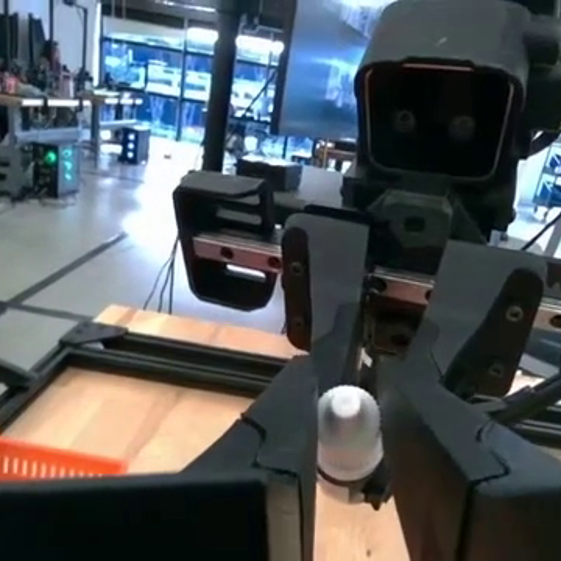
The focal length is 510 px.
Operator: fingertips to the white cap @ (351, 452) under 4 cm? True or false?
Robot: true
